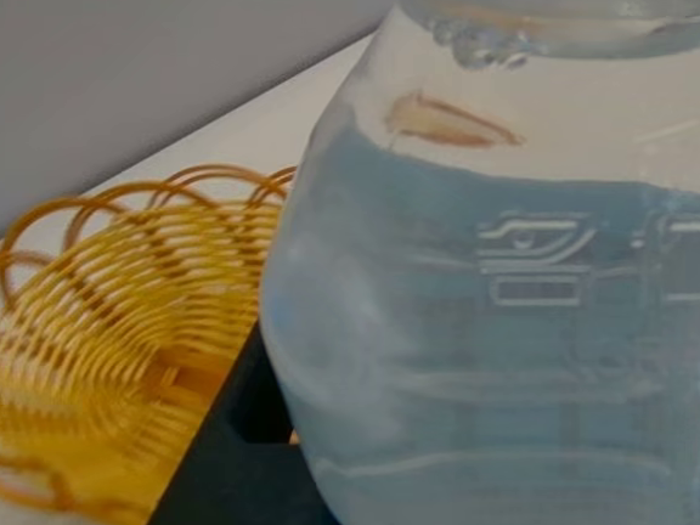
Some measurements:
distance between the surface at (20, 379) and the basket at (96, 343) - 3 centimetres.
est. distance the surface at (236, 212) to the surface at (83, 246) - 5 centimetres.
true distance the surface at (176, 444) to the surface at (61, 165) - 17 centimetres.
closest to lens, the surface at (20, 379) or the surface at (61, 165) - The surface at (20, 379).
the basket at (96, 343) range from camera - 29 centimetres.
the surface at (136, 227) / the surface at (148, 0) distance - 12 centimetres.
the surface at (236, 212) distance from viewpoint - 29 centimetres.
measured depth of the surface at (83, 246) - 29 centimetres.
